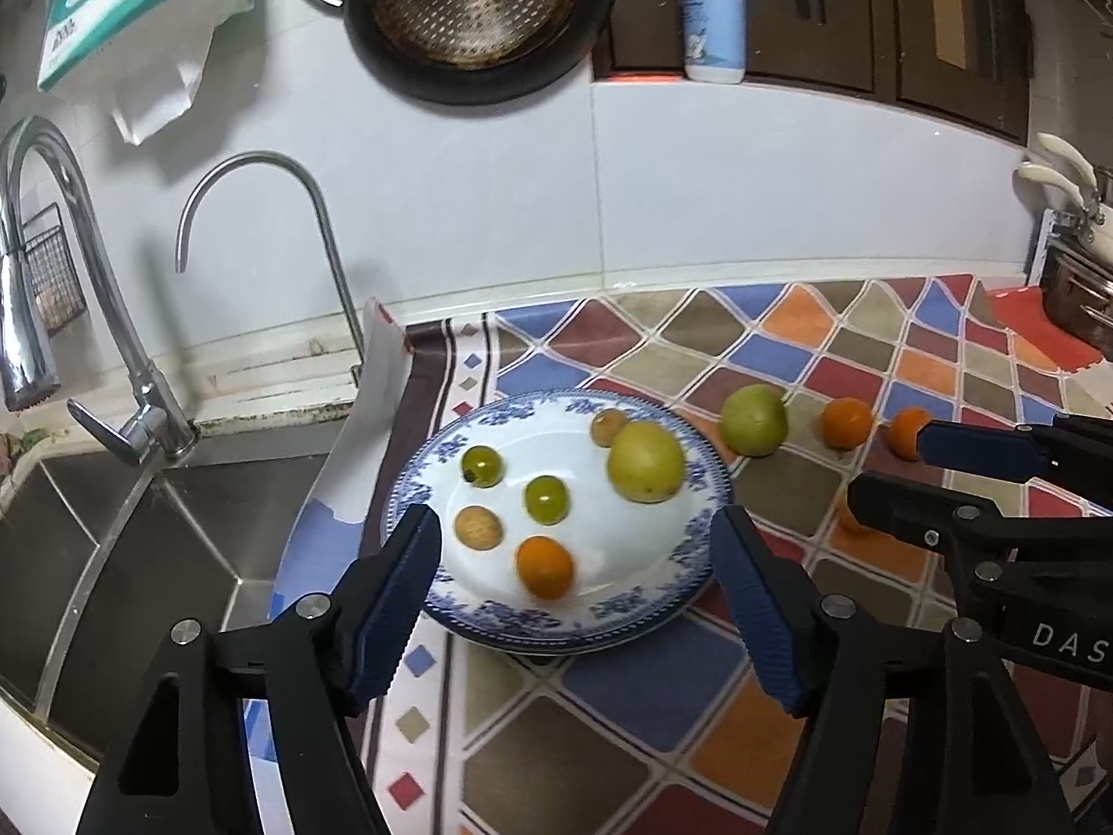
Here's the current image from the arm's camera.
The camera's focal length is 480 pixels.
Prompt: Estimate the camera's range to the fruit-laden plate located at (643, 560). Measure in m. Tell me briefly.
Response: The distance between the lens and the fruit-laden plate located at (643, 560) is 0.255 metres.

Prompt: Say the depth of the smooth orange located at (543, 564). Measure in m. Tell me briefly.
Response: The smooth orange located at (543, 564) appears at a camera distance of 0.231 metres.

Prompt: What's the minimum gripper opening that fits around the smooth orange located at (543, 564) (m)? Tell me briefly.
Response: To fit around the smooth orange located at (543, 564), the fingers should spread 0.034 metres.

